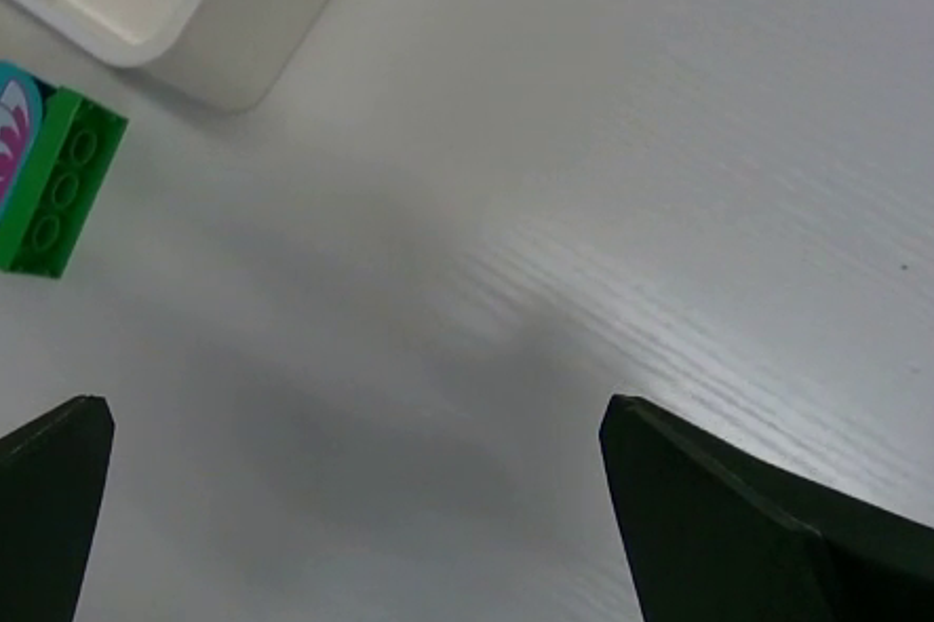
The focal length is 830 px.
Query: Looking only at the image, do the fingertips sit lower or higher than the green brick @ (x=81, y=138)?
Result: lower
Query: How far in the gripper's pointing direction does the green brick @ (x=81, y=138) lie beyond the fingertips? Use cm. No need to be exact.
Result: 15 cm
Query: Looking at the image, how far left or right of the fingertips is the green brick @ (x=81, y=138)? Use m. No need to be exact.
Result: left 0.09 m
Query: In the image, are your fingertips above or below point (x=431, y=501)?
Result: above
